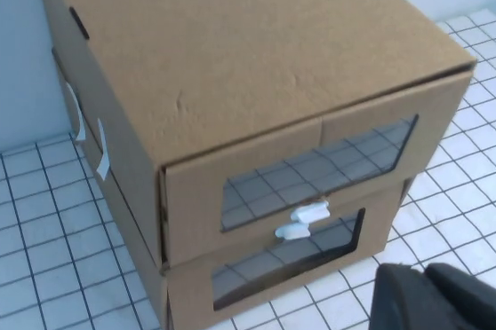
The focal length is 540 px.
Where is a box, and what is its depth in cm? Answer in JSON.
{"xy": [219, 79], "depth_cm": 42.3}
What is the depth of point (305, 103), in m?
0.407
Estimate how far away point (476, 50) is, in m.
0.910
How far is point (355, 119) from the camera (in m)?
0.416
